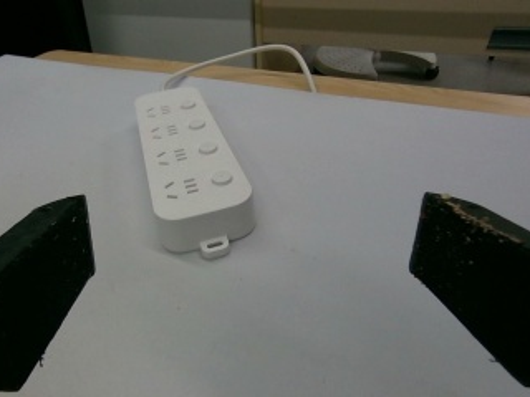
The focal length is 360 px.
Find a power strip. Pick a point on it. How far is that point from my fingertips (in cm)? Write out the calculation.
Where the fingertips would meet: pixel (249, 219), depth ≈ 11.2 cm
Power strip: pixel (199, 182), depth ≈ 25.3 cm
Forward = object depth - fingertip depth = 25.3 - 11.2 = 14.1 cm
Right of the fingertips ≈ -2.4 cm
Down from the fingertips ≈ -1.7 cm
Total distance = √(forward² + right² + down²) = √(14.1² + (-2.4)² + (-1.7)²) = 14.4 cm
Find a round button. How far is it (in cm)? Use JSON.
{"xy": [222, 177], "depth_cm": 25.2}
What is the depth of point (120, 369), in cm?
18.5
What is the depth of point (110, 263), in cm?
24.2
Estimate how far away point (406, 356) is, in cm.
17.8
